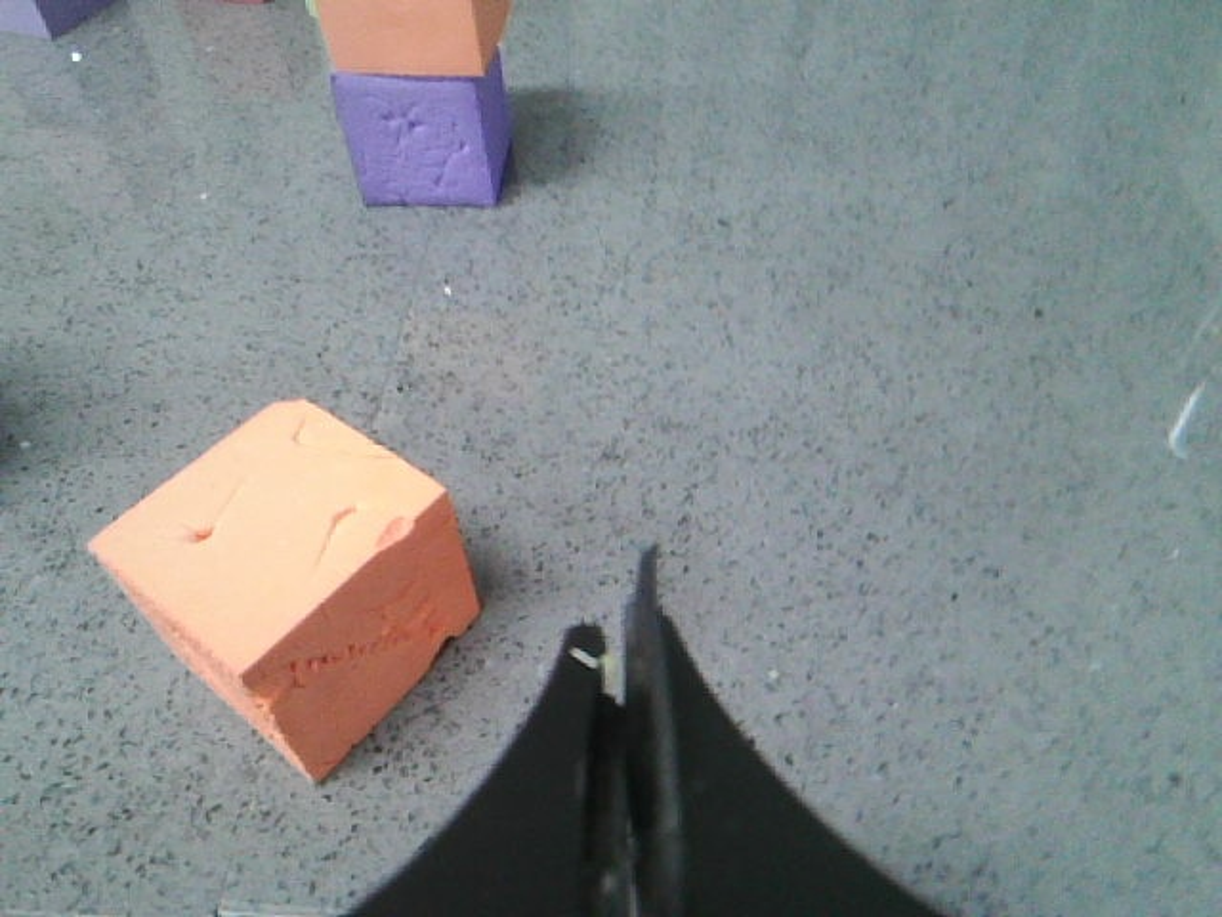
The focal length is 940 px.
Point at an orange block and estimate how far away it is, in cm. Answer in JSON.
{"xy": [375, 37], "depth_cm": 35.8}
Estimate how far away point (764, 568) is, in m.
0.281
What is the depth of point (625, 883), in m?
0.101
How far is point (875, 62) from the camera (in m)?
0.479
